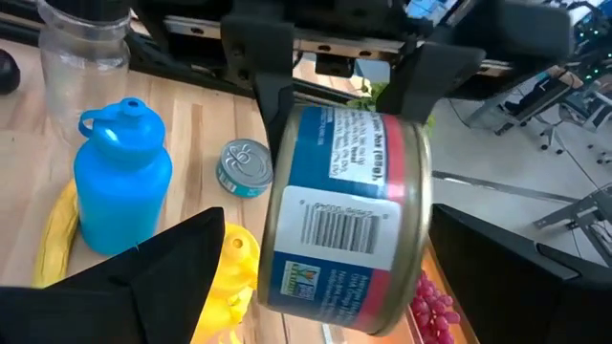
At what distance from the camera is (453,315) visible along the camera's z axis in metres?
0.431

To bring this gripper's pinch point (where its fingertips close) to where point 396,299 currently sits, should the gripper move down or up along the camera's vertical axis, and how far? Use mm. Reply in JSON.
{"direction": "down", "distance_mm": 18}

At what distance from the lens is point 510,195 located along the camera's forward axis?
8.969 feet

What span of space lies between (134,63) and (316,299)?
51.3 centimetres

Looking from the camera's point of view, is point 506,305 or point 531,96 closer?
point 506,305

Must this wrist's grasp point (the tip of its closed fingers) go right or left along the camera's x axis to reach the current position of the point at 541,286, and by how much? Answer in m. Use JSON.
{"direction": "right", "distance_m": 0.038}

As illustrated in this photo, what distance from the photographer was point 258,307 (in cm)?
37.0

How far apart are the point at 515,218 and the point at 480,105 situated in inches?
52.23

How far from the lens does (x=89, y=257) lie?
1.042 ft

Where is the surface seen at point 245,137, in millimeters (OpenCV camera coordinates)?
(-99, -54, 519)

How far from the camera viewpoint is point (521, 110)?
340.2 centimetres

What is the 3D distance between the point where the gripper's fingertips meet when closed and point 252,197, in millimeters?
357

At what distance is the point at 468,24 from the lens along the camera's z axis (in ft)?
0.467

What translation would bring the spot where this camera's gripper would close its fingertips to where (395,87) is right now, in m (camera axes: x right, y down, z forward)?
(0.033, -0.057, 0.039)

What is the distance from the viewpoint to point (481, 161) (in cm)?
286.2

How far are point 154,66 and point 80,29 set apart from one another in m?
0.239

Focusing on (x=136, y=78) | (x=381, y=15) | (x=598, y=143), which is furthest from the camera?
(x=598, y=143)

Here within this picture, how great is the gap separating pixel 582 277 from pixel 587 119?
459.6cm

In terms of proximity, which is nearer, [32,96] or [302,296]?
[302,296]

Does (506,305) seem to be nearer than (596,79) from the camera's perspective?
Yes

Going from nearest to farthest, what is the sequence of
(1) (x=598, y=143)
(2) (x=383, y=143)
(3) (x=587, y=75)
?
(2) (x=383, y=143)
(3) (x=587, y=75)
(1) (x=598, y=143)

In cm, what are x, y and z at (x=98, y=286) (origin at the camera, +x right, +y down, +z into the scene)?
(-3.8, 2.1, 5.6)

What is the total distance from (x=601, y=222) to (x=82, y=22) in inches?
139.20

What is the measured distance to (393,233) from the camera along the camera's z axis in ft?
0.275

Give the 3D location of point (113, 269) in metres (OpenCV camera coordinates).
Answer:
(-0.039, 0.020, 0.062)

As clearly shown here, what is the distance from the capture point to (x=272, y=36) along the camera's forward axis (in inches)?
4.69
